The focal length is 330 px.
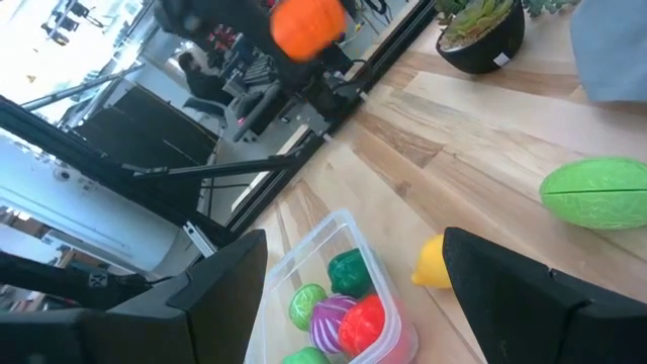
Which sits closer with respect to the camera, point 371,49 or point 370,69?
point 370,69

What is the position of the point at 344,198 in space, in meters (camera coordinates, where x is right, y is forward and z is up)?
(0.030, 0.499, -0.021)

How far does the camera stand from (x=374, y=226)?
412mm

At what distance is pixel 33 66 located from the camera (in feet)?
11.782

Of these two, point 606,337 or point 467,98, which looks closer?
point 606,337

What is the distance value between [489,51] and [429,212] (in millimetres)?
203

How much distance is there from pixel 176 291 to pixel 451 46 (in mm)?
430

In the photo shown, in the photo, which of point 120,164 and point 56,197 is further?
point 56,197

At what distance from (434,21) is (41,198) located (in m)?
4.242

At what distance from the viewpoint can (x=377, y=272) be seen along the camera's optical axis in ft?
0.892

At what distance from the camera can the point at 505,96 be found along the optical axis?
1.224ft

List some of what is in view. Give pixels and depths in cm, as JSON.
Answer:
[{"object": "spiky potted plant", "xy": [483, 24], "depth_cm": 36.3}]

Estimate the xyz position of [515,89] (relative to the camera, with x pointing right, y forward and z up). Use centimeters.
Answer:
(21.5, 36.9, 10.7)

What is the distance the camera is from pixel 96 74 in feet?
12.668

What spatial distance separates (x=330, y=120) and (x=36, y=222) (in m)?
4.229

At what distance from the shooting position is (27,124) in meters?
0.528

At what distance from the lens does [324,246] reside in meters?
0.465

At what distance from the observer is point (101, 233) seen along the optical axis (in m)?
3.666
